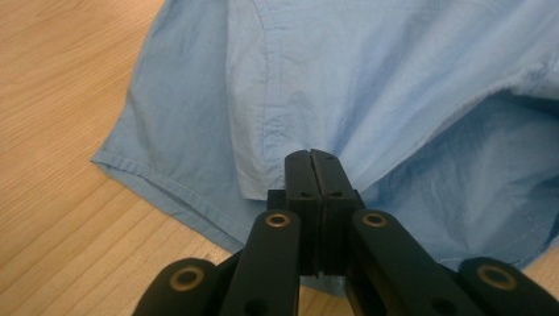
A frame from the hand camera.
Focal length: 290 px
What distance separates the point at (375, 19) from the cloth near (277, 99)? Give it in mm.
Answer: 72
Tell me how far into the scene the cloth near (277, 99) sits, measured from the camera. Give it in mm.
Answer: 127
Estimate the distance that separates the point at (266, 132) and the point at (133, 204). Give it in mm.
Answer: 76
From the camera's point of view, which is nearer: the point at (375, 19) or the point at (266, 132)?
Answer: point at (266, 132)
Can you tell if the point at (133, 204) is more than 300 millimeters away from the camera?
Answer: no
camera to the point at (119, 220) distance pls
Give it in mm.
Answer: 134
